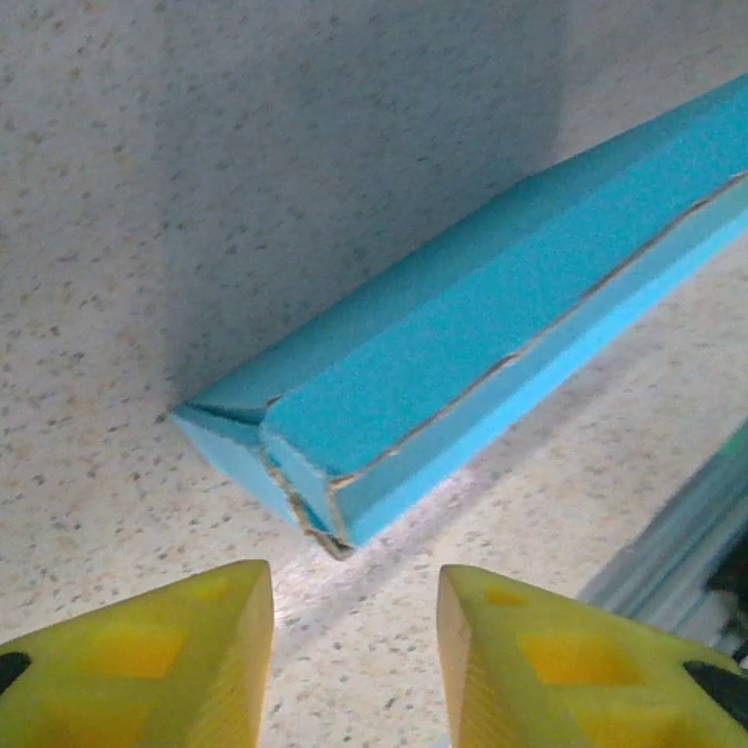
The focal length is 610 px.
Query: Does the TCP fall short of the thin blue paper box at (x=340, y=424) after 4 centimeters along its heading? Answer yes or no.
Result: No.
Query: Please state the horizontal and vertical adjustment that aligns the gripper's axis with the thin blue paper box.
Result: Left: 0.3 centimeters, up: 1.9 centimeters.
